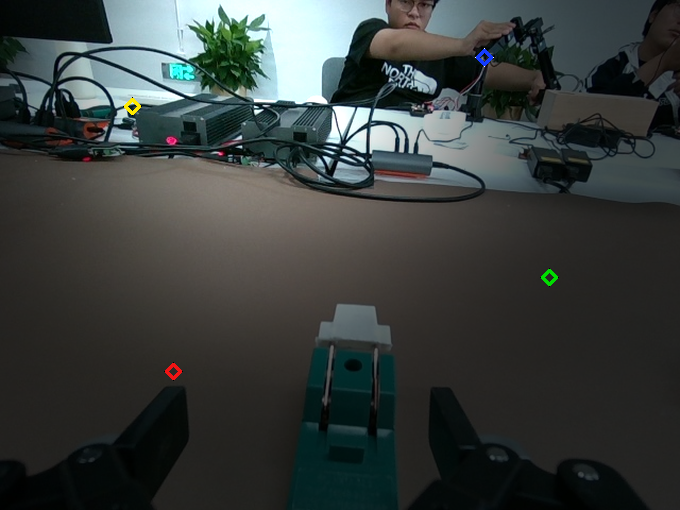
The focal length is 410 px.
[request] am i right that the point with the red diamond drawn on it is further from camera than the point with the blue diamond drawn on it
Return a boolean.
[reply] False
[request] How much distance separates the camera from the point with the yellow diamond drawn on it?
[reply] About 0.883 metres.
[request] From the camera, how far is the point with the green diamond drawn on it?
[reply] About 0.380 metres.
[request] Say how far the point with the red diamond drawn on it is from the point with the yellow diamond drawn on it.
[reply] About 0.826 metres.
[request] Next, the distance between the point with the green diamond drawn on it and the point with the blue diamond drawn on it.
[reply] About 0.996 metres.
